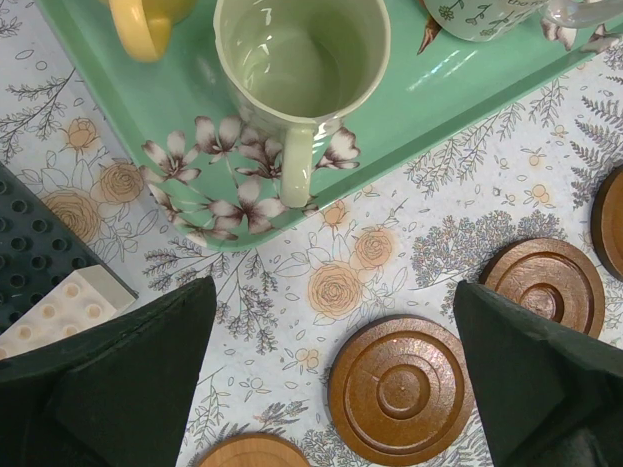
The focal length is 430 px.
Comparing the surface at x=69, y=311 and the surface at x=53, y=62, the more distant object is the surface at x=53, y=62.
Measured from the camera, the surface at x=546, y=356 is 8.3 cm away.
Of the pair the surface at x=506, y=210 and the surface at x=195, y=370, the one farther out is the surface at x=506, y=210.
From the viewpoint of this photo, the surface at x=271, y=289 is 30.3 cm away.
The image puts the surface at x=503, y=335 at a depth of 10.4 cm.
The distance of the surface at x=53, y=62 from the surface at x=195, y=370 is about 25.0 cm.
